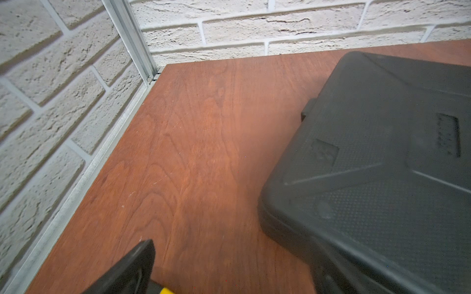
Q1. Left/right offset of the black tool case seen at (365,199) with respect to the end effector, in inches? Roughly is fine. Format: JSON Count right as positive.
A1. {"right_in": 3}

